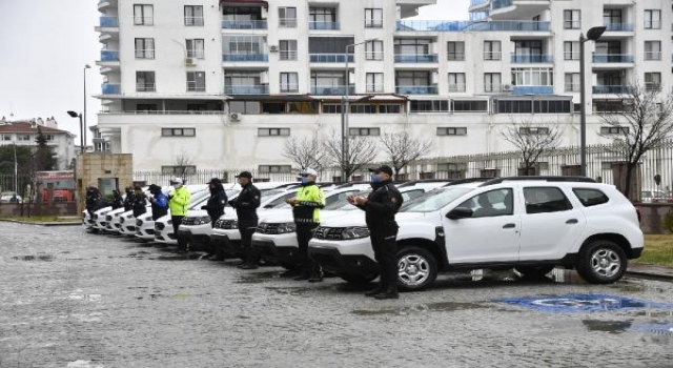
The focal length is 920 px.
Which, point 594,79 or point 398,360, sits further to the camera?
point 594,79

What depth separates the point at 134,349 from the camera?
870 cm

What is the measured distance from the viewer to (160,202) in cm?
2508

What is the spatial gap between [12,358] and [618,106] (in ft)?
248

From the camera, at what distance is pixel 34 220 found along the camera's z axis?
164 feet

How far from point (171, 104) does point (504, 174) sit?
40.2m

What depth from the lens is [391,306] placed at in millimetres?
11617

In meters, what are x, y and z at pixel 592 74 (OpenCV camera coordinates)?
(21.66, -9.30, 78.12)

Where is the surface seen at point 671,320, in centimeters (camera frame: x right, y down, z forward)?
(367, 149, 1013)

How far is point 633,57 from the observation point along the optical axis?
258 feet

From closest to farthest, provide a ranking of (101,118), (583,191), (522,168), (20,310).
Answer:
(20,310) → (583,191) → (522,168) → (101,118)

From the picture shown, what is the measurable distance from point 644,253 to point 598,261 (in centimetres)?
517

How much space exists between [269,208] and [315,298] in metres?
7.22

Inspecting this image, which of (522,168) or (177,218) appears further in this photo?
(522,168)

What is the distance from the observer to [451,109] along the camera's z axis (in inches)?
2931

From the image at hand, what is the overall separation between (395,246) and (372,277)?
74.5 inches

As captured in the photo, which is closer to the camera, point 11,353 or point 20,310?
point 11,353

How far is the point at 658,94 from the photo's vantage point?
76.6 meters

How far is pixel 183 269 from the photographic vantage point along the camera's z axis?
18.0 metres

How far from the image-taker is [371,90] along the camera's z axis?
74.8m

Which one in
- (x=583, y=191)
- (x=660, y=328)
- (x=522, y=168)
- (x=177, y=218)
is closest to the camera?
(x=660, y=328)

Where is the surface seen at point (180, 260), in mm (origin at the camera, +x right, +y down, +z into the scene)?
(-3500, 1709, 20703)

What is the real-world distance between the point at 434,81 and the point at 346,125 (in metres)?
26.0
